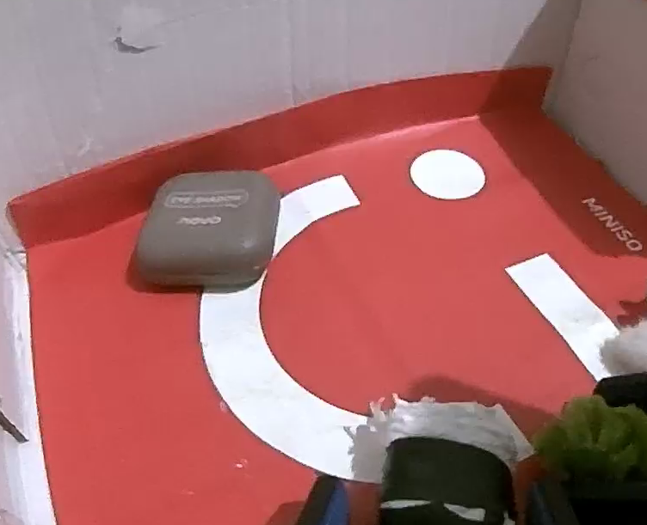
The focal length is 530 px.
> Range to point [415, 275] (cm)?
18 cm.
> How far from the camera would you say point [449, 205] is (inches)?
8 in.
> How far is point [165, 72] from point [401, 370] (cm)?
13 cm.
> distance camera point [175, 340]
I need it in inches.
6 in.
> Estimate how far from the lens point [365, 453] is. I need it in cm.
13 cm.
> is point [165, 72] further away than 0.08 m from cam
Yes.
